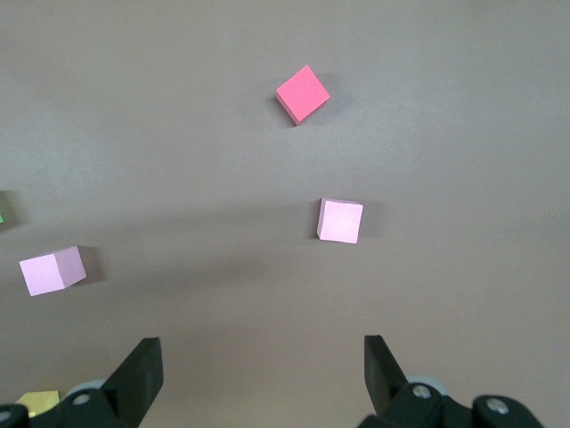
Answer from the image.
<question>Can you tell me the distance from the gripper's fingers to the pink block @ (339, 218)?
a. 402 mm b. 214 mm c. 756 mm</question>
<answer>a.</answer>
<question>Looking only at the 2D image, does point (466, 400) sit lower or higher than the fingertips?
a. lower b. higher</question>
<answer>a.</answer>
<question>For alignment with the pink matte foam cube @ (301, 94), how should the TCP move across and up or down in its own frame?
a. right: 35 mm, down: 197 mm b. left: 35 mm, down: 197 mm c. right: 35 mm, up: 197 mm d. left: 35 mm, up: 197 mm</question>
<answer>c.</answer>
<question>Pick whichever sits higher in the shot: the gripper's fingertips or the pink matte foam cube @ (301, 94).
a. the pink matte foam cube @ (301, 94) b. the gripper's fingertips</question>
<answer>a.</answer>
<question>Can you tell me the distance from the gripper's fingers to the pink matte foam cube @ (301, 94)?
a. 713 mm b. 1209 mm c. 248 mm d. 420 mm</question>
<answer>d.</answer>
